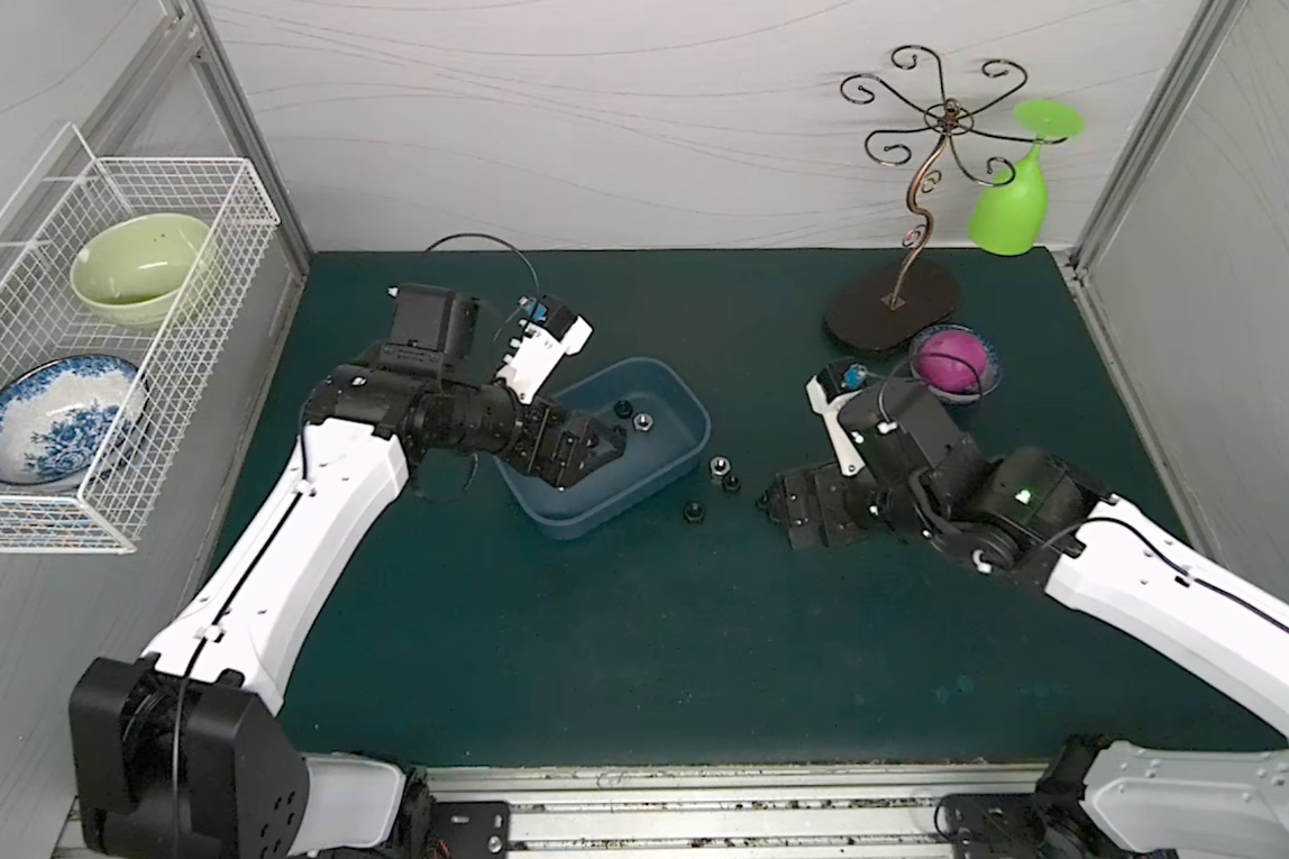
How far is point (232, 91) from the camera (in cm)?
102.1
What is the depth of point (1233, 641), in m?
0.45
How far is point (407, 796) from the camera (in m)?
0.66
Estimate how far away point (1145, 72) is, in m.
1.03
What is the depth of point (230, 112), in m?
1.04
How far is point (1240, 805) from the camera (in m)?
0.52
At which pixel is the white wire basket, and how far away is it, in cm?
(49, 395), 64.8 cm
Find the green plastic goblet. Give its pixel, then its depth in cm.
(1006, 220), 97.3 cm
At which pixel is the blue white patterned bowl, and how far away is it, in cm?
(55, 423), 65.3 cm
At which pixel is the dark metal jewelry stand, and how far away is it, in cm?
(879, 317), 115.9 cm
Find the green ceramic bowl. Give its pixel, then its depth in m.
(133, 271), 0.729 m
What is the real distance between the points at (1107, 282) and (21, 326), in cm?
131.3
